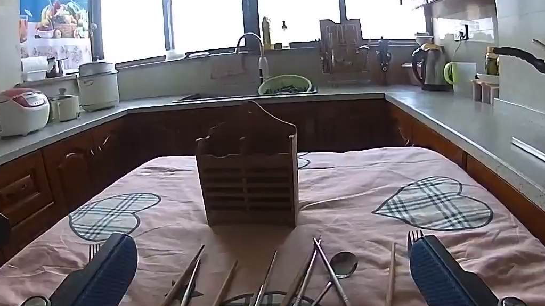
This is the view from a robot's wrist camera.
I need to know which is nearer the camera, the wooden chopstick at <183, 278> or the wooden utensil caddy. Tell me briefly.

The wooden chopstick is closest.

How broad is the wooden utensil caddy (mm)? Tell me briefly.

My estimate is 151 millimetres.

